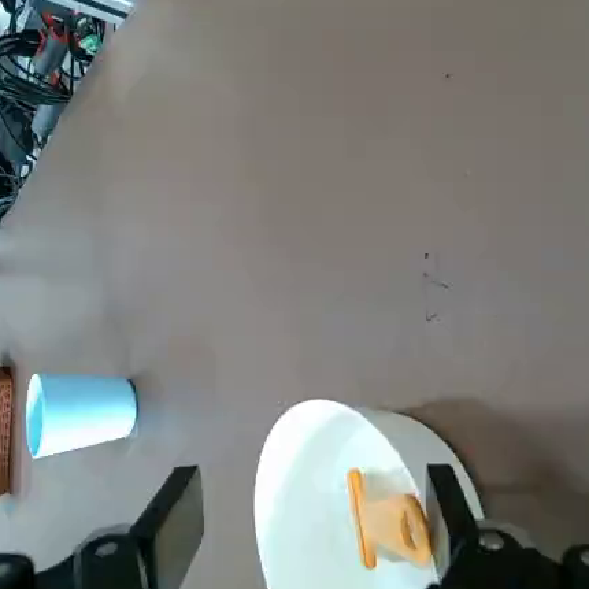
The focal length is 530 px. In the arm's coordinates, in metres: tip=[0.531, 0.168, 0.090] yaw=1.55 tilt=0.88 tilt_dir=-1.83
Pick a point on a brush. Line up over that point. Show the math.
Brush: pixel (385, 519)
Spot straight below the gripper: (498, 436)
Offset right in the picture ≈ -0.041 m
Offset up in the picture ≈ -0.038 m
Picture right, in the arm's axes = (cos(yaw), sin(yaw)) = (cos(1.55), sin(1.55)) = (0.021, 1.000)
Picture up, in the arm's axes = (-sin(yaw), cos(yaw)) = (-1.000, 0.021)
Move = offset right × picture right + offset up × picture up = -0.041 × (0.021, 1.000) + (-0.038) × (-1.000, 0.021) = (0.037, -0.042) m
Goal = tip + move = (0.531, 0.168) + (0.037, -0.042) = (0.568, 0.126) m
Distance to move = √(0.037² + (-0.042)²) = 0.056 m
Lined up to begin with (within 0.02 m)? 0.056 ≥ 0.02, so no
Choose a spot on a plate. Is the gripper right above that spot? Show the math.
Plate: pixel (318, 497)
Spot straight below the gripper: (498, 436)
Offset right in the picture ≈ -0.092 m
Offset up in the picture ≈ -0.041 m
Picture right, in the arm's axes = (cos(yaw), sin(yaw)) = (cos(1.55), sin(1.55)) = (0.021, 1.000)
Picture up, in the arm's axes = (-sin(yaw), cos(yaw)) = (-1.000, 0.021)
Move = offset right × picture right + offset up × picture up = -0.092 × (0.021, 1.000) + (-0.041) × (-1.000, 0.021) = (0.039, -0.093) m
Goal = tip + move = (0.531, 0.168) + (0.039, -0.093) = (0.570, 0.075) m
Distance to move = √(0.039² + (-0.093)²) = 0.101 m
Lined up (within 0.02 m)? 0.101 ≥ 0.02, so no
